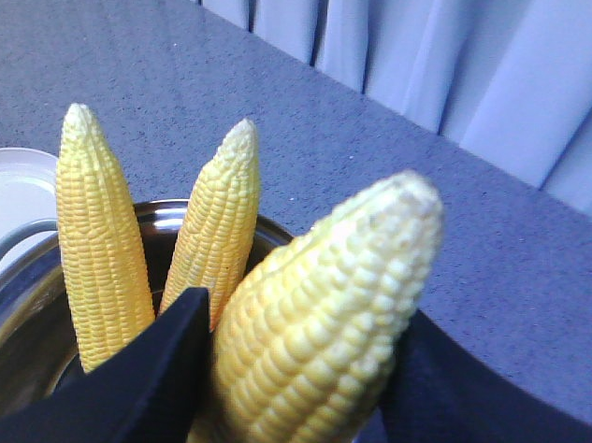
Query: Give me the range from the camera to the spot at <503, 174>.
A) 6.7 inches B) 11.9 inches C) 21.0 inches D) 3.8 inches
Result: C
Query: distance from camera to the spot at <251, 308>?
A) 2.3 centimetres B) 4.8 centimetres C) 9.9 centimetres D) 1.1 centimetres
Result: C
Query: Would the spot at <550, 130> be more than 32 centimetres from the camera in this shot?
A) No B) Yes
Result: B
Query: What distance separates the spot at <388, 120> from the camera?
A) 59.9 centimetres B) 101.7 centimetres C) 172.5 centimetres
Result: A
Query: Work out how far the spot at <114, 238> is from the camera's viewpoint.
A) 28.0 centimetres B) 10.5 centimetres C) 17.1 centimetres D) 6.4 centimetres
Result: A
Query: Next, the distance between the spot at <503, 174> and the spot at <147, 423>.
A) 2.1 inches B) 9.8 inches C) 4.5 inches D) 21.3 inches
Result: D
